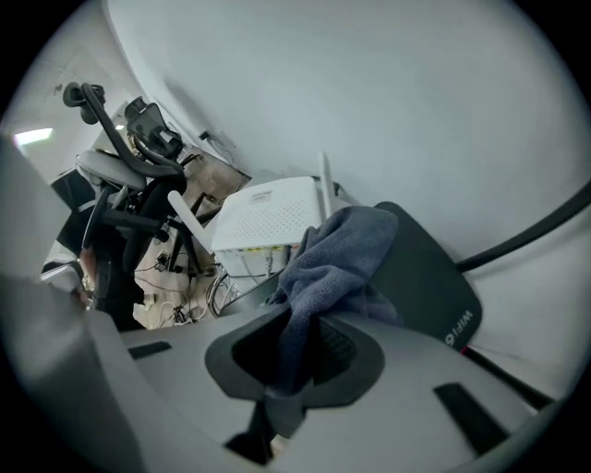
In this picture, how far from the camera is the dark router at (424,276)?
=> 4.1 inches
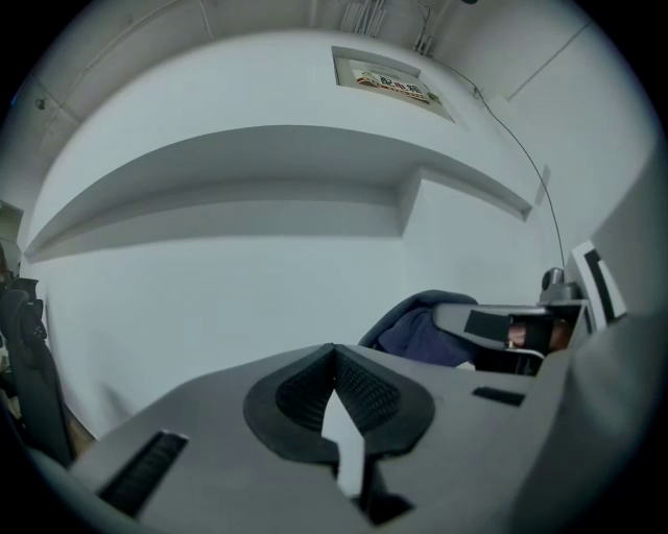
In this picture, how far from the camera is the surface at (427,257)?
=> 13.3 inches
